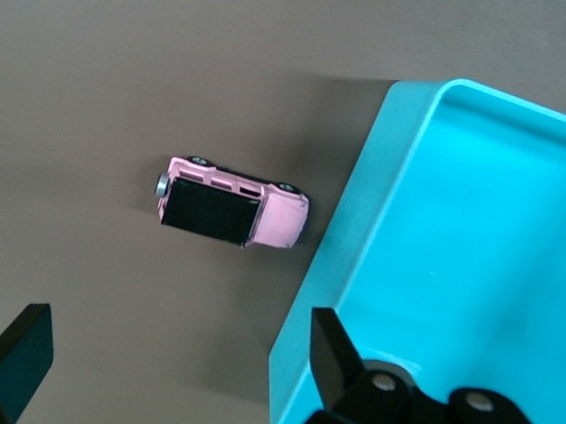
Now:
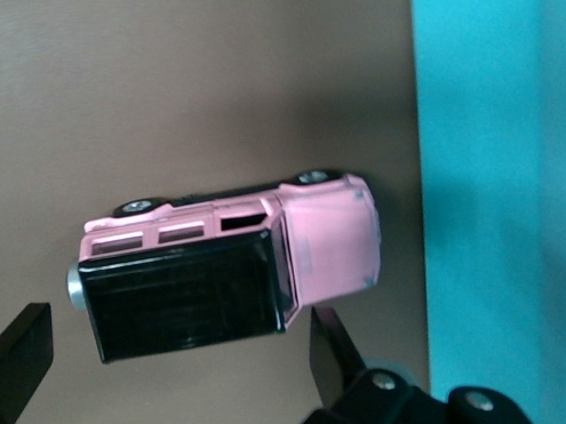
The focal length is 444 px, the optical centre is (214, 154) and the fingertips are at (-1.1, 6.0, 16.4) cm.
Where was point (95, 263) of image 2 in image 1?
[182, 182]
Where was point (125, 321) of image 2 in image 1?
[180, 210]
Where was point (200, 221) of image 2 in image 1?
[230, 183]
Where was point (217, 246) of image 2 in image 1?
[236, 197]
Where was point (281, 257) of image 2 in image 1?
[257, 215]
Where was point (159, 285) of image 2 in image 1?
[204, 201]
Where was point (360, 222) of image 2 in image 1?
[297, 217]
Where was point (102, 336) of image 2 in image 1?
[168, 214]
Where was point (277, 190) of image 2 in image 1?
[267, 185]
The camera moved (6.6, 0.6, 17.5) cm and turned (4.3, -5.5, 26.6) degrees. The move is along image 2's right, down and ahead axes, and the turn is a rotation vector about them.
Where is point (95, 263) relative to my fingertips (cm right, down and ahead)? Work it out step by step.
In image 1: (182, 182)
Lens distortion: small
With the camera's turn undone = (182, 182) rotated by (-4.3, 5.5, -26.6) degrees = (247, 216)
Disparity in x = 247 - 95 = 152 px
Pixels from centre = 247 - 214 = 33 px
Depth = (focal length * move right - pixels from centre * move ahead) / disparity = (444 * 6.6 - 33 * 17.5) / 152 = (2930.4 - 577.5) / 152 = 2352.9 / 152 = 15.5 cm
Right of the camera = (x - centre x) * depth / focal length = (95 - 214) * 15.5 / 444 = -4.2 cm
Down from the camera = (y - centre y) * depth / focal length = (263 - 154) * 15.5 / 444 = 3.8 cm
From the fingertips = (right, down, depth) - fingertips = (-4.2, 3.8, 15.5) - (-1.1, 6.0, 16.4) = (-3.1, -2.2, -0.9) cm
Between the fingers? no
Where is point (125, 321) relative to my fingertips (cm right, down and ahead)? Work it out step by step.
In image 1: (180, 210)
Lens distortion: small
With the camera's turn undone = (180, 210) rotated by (-4.3, 5.5, -26.6) degrees = (258, 243)
Disparity in x = 258 - 125 = 133 px
Pixels from centre = 258 - 214 = 44 px
Depth = (focal length * move right - pixels from centre * move ahead) / disparity = (444 * 6.6 - 44 * 17.5) / 133 = (2930.4 - 770) / 133 = 2160.4 / 133 = 16.2 cm
Right of the camera = (x - centre x) * depth / focal length = (125 - 214) * 16.2 / 444 = -3.2 cm
Down from the camera = (y - centre y) * depth / focal length = (321 - 154) * 16.2 / 444 = 6.1 cm
From the fingertips = (right, down, depth) - fingertips = (-3.2, 6.1, 16.2) - (-1.1, 6.0, 16.4) = (-2.1, 0.1, -0.2) cm
Between the fingers? maybe
